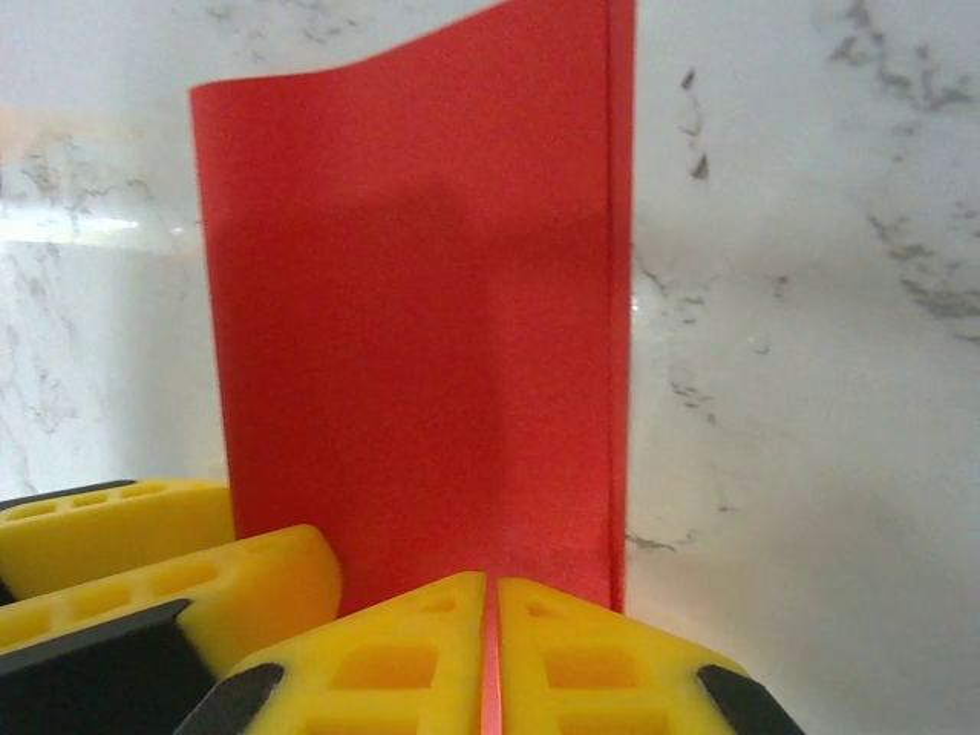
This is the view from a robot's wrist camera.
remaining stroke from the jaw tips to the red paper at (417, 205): 4 cm
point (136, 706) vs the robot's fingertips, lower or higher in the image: Lower
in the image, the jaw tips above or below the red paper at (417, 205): Below
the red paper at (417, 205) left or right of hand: Left
